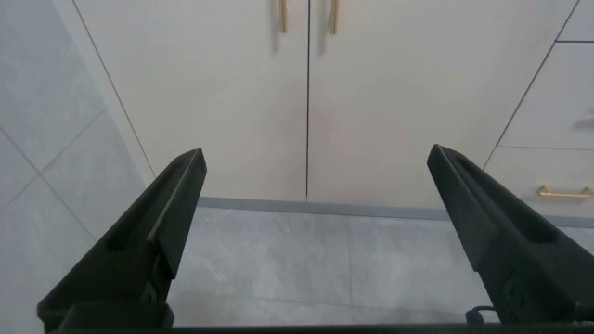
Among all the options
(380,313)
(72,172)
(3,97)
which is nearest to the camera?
(3,97)

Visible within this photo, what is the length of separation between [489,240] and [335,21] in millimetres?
473

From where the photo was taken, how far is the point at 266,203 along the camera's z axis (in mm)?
945

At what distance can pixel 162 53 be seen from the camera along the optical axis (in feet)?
1.826

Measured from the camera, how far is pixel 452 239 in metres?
0.872

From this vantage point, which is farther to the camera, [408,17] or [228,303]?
[228,303]

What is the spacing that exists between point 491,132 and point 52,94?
846 millimetres

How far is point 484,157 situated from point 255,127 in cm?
51.4

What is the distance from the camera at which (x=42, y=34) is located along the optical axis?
500mm

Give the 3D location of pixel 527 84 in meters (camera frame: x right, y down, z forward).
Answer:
(0.424, -0.155, 0.541)

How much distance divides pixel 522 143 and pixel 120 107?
872mm

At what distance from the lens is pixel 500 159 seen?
66.6 cm

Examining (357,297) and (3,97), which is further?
(357,297)

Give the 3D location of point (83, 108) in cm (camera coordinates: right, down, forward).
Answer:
(-42.4, -12.4, 59.7)

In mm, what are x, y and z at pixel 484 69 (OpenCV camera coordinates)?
(334, -178, 526)

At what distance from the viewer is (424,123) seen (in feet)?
2.025

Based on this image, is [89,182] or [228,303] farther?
[228,303]

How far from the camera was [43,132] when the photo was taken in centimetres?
51.9

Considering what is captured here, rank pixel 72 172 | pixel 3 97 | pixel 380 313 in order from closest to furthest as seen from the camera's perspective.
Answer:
pixel 3 97, pixel 72 172, pixel 380 313

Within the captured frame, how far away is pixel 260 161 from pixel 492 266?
26.32 inches

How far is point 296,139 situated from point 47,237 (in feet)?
1.688

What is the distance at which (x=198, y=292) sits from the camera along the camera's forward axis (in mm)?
792

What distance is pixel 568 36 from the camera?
1.571 ft
